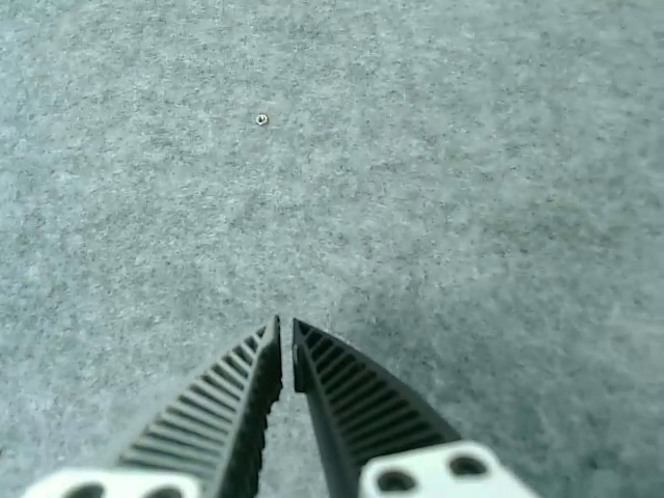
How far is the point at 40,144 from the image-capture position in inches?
8.62

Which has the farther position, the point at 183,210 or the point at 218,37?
the point at 218,37

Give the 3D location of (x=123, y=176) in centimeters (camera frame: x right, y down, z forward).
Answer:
(-9.2, -3.3, 21.0)

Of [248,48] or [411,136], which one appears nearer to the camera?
[411,136]

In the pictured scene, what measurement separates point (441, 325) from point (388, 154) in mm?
77

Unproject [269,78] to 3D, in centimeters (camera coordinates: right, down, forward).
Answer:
(-2.9, -8.1, 22.2)

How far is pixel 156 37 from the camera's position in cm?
23.5

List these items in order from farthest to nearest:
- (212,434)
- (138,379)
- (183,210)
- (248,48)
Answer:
(248,48), (183,210), (138,379), (212,434)

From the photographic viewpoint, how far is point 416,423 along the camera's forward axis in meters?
0.09

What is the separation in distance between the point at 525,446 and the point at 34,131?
0.25 metres

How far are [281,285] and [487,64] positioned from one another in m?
0.14

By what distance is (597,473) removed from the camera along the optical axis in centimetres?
15.8

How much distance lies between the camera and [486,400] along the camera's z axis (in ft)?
0.55

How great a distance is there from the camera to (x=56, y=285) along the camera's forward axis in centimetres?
19.5

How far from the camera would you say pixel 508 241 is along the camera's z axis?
0.19 metres

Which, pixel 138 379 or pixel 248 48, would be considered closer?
pixel 138 379

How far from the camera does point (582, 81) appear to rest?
0.687ft

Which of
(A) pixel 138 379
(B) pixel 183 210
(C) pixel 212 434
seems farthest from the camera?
(B) pixel 183 210

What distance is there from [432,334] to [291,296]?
0.06 m

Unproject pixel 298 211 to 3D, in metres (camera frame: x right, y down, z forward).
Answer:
(-0.013, -0.017, 0.199)

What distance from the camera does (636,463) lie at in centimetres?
15.8

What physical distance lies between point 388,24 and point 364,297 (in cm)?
13.6
